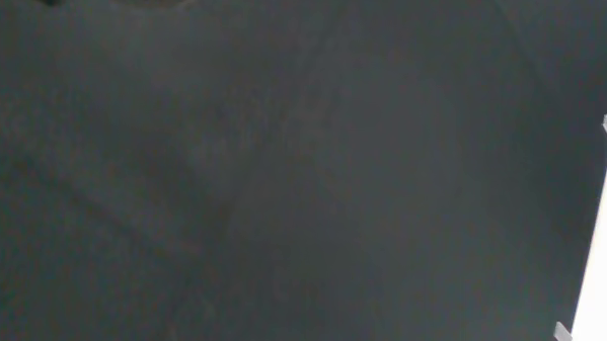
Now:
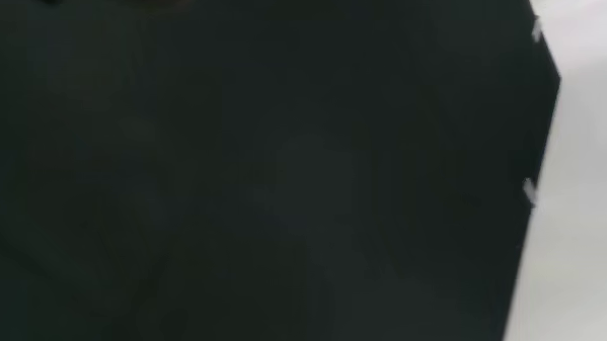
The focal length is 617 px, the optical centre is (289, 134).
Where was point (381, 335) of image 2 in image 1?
[456, 280]
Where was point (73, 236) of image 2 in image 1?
[138, 185]
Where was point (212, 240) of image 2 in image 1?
[277, 187]
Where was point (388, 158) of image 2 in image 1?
[457, 97]
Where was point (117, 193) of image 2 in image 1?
[178, 141]
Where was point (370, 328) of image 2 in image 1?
[444, 273]
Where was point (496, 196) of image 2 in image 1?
[573, 135]
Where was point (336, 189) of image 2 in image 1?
[403, 132]
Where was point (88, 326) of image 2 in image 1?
[159, 274]
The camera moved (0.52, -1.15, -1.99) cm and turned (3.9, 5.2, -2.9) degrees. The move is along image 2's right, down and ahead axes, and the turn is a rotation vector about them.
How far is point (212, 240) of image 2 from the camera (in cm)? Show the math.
In image 1: (277, 187)
Lens distortion: small
Without the rotation = (277, 187) rotated by (-3.9, -5.2, 2.9) degrees = (217, 228)
Parallax in y = 228 - 240 = -12 px
Pixels from centre = 228 - 134 = 94 px
Depth = (focal length · move down - pixels from centre · move ahead) / parallax = (617 · (-1.15) - 94 · (-1.99)) / (-12) = (-709.55 - (-187.06)) / (-12) = -522.49 / (-12) = 43.5 cm
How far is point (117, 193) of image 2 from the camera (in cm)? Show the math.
In image 1: (178, 141)
Lens distortion: small
Without the rotation = (178, 141) rotated by (-3.9, -5.2, 2.9) degrees = (117, 176)
Parallax in y = 176 - 193 = -17 px
Pixels from centre = 176 - 134 = 42 px
Depth = (focal length · move down - pixels from centre · move ahead) / parallax = (617 · (-1.15) - 42 · (-1.99)) / (-17) = (-709.55 - (-83.58)) / (-17) = -625.97 / (-17) = 36.8 cm
